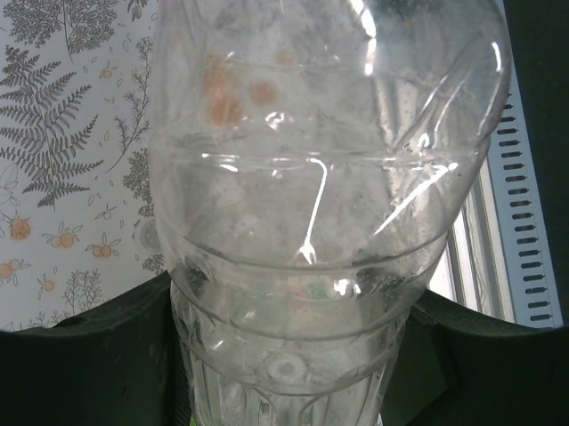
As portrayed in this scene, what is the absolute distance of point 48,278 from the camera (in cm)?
30.3

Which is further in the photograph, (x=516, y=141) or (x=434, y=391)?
(x=516, y=141)

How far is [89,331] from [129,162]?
0.914 ft

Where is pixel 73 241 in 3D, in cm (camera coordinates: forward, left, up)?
(30.6, 18.8, -2.5)

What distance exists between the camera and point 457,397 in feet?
0.225

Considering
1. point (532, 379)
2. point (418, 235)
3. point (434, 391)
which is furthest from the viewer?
point (418, 235)

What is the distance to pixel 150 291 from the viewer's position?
9.8 cm

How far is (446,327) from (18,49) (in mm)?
417

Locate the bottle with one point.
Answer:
(321,222)

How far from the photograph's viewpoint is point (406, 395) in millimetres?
91

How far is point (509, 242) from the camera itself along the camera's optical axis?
0.308 m

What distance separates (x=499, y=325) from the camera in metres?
0.073

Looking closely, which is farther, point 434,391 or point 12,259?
point 12,259

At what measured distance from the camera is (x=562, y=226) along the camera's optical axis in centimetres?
30.9

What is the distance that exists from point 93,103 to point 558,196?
1.409ft

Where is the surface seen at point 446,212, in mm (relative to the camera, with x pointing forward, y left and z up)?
(305, -141, 1)

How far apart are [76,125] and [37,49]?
0.084 m

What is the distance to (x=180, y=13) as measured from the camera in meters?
0.305
